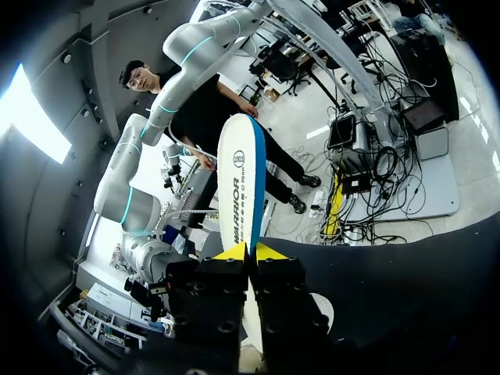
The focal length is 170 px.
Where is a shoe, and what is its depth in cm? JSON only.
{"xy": [298, 205], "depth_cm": 136.3}
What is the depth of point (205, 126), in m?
0.92
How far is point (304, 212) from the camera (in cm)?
133.2
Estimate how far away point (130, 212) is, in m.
0.29
